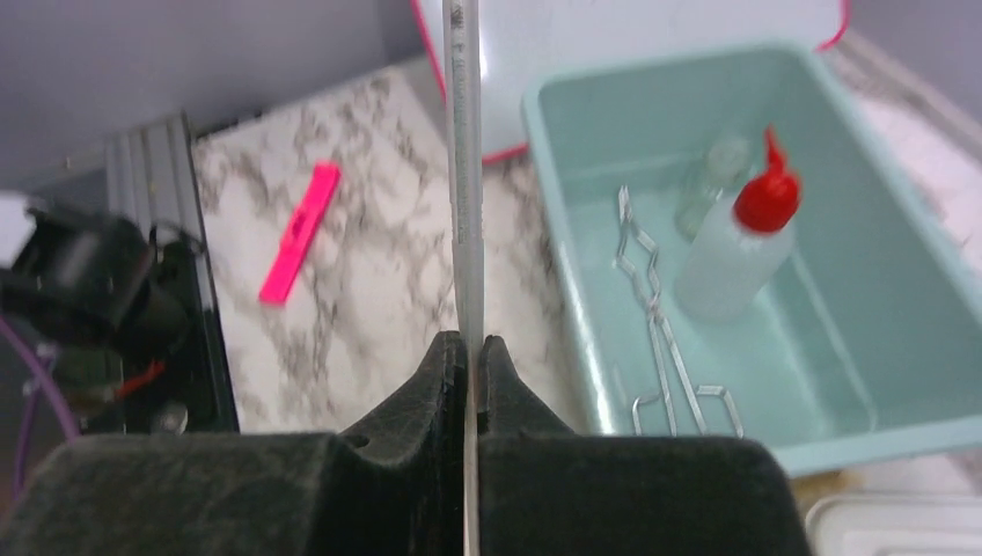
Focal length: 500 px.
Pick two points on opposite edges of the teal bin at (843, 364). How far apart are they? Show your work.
Physical span ≈ 21.4 cm
Edge pixels: (564, 293), (941, 230)
Apparent span = sqrt((941 - 564)^2 + (293 - 230)^2) = 382 px
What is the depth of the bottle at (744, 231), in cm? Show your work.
Physical span ≈ 5.6 cm
Edge pixels: (712, 209), (784, 259)
Apparent span = sqrt((784 - 712)^2 + (259 - 209)^2) = 88 px
Depth = focal length * physical span / apparent span = 500 * 5.6 / 88 = 31.8 cm
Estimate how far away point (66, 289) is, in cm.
31.9
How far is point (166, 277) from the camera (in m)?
0.474
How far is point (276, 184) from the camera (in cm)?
52.8
